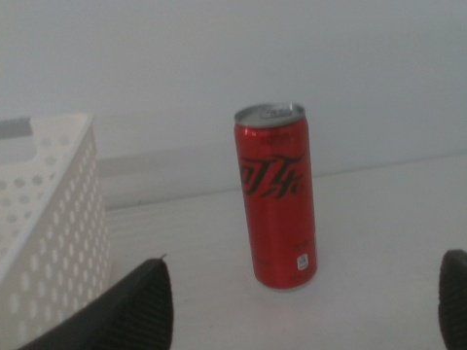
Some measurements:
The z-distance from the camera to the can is 0.315 meters.
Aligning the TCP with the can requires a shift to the left.
